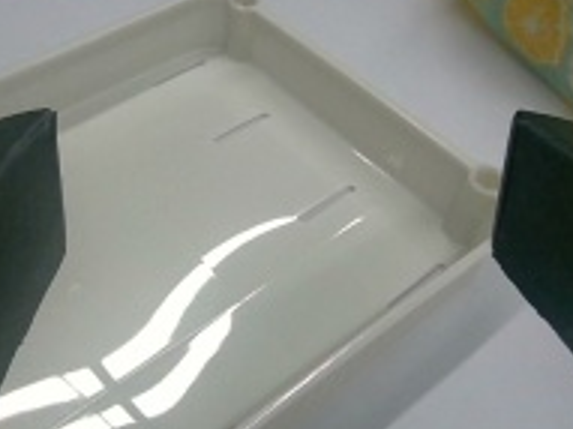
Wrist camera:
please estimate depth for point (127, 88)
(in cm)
34.6 centimeters
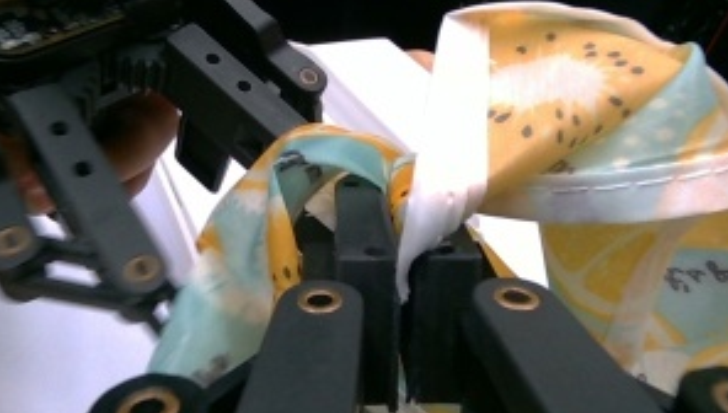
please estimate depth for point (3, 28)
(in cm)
10.5 centimeters
